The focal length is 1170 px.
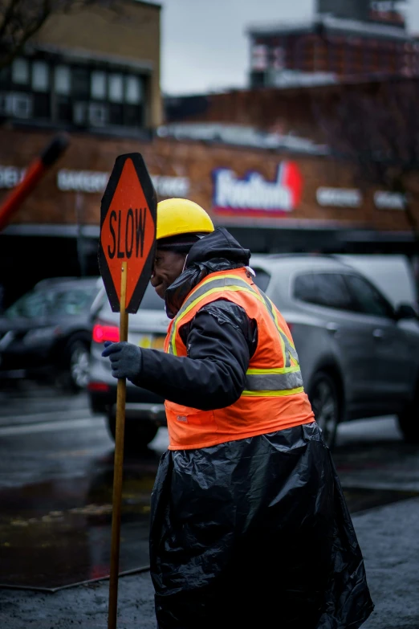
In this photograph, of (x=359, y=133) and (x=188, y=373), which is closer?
(x=188, y=373)

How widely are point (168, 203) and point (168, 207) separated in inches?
1.0

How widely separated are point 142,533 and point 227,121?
47075mm

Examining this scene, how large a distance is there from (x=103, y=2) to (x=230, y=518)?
1840 cm

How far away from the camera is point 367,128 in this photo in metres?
36.7

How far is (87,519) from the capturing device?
7598mm

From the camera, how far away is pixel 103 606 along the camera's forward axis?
5492 millimetres

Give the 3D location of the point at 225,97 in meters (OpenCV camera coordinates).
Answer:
(0.71, -9.85, 53.06)

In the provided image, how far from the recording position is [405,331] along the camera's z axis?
11.6 metres

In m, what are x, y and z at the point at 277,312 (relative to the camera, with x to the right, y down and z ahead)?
(0.23, -0.01, 3.90)

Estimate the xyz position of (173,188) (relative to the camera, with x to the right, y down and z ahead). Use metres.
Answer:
(-0.86, -3.03, 28.06)

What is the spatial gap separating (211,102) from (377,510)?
4647 centimetres

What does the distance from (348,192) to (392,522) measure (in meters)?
28.0

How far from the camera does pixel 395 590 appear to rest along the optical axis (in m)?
5.79

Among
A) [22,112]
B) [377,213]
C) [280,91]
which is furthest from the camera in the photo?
[280,91]

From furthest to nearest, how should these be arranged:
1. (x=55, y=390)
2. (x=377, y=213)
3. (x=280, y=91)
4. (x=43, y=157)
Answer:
(x=280, y=91) > (x=377, y=213) > (x=55, y=390) > (x=43, y=157)

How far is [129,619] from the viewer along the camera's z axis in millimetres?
5328

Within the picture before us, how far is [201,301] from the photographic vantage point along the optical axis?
3.60 m

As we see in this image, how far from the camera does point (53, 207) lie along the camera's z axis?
973 inches

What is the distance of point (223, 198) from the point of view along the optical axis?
96.7 ft

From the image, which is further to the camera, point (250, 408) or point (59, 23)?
point (59, 23)

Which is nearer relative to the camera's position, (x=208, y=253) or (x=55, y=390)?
(x=208, y=253)

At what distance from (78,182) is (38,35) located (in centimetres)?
320
